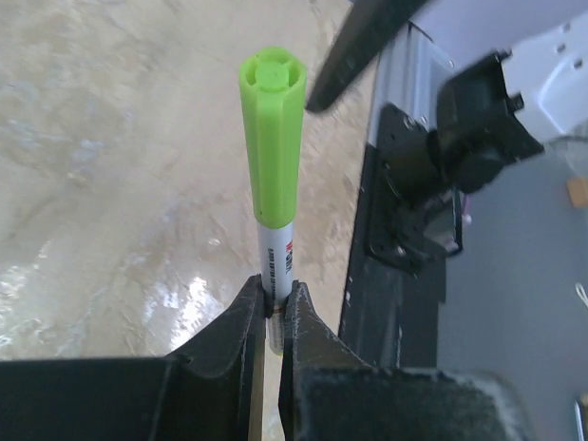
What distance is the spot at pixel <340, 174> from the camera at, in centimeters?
Estimated at 37cm.
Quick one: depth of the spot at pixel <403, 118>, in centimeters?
Roughly 45cm from the viewpoint.
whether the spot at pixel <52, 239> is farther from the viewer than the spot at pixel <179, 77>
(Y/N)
N
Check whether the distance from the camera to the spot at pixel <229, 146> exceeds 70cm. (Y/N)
N
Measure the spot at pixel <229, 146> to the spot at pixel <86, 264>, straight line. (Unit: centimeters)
Somewhere around 14cm.
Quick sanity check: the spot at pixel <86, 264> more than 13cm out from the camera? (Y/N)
Y
